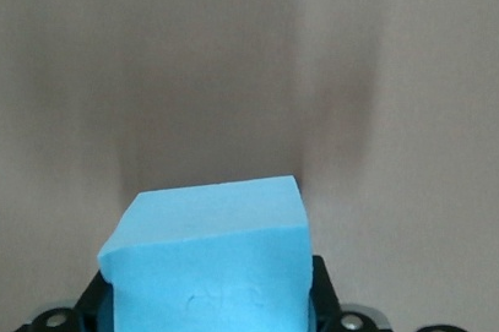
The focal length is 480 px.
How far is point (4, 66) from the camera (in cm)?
17.6
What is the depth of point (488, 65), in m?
0.178
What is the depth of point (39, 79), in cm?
17.7
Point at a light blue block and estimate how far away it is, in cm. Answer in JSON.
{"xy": [207, 264], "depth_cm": 12.8}
